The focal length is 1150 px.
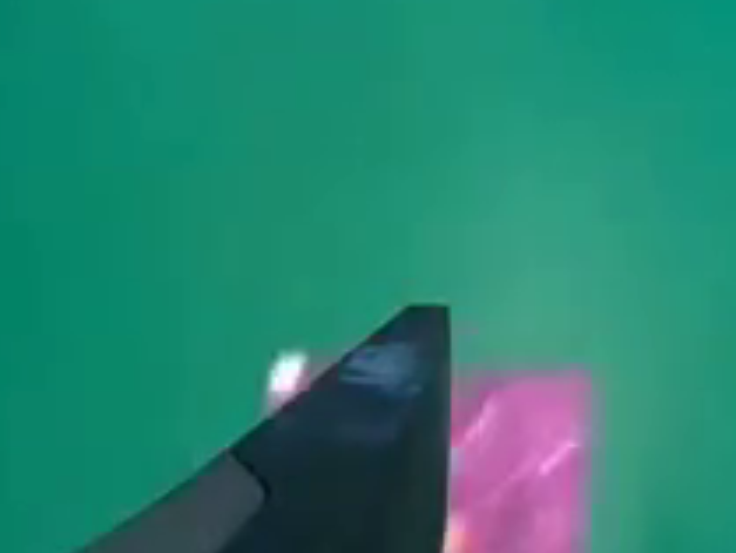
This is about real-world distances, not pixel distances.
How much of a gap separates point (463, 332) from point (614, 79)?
0.219 ft

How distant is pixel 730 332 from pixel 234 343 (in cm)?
10.7

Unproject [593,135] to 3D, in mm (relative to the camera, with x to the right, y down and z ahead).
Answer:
(51, -32, 251)

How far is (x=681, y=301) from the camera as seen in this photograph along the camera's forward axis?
236 millimetres

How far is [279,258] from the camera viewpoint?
26.3cm

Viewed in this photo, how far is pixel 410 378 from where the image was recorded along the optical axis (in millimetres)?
88

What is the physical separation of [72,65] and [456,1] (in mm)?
97

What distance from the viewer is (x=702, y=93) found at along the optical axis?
24.7cm

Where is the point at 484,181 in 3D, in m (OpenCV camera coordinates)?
(0.026, -0.022, 0.255)

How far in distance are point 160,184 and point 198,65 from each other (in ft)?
0.103

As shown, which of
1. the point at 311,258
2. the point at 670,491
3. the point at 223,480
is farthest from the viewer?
the point at 311,258

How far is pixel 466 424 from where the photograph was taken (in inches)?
9.49

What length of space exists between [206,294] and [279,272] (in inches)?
0.68

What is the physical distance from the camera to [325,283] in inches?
10.17

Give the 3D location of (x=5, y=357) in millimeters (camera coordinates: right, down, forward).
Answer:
(-80, 17, 274)

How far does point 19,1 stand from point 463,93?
120mm

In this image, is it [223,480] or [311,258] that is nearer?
[223,480]

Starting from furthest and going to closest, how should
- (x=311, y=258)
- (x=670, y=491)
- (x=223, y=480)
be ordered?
(x=311, y=258)
(x=670, y=491)
(x=223, y=480)

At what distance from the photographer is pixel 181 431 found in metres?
0.258

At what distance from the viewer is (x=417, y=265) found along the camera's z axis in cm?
25.3

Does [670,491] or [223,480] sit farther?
[670,491]

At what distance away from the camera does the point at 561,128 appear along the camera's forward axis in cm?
25.3
